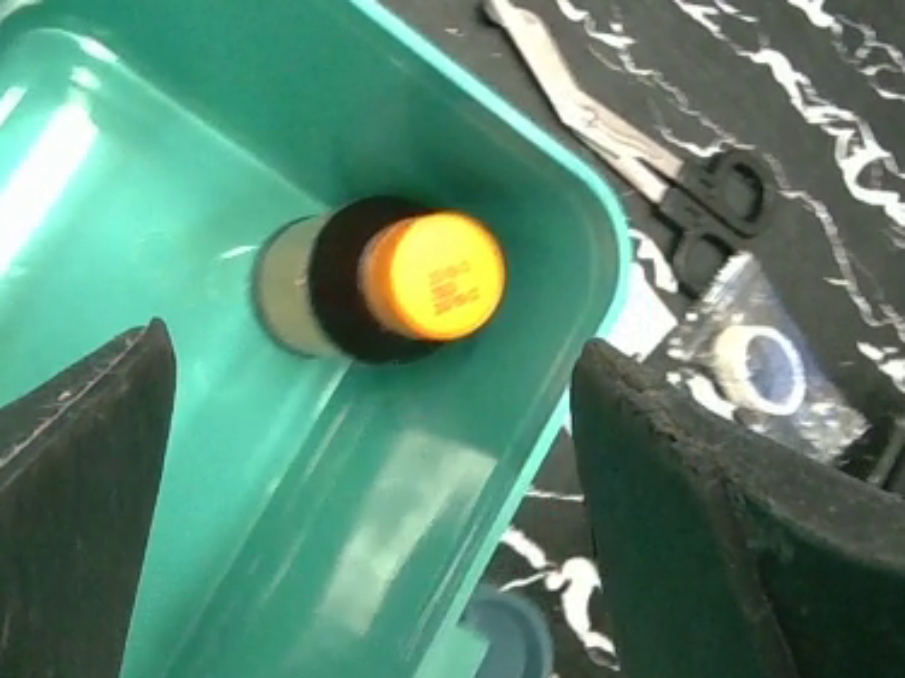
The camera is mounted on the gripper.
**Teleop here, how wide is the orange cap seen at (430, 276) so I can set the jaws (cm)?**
3.3

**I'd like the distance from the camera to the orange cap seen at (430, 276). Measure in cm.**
21.4

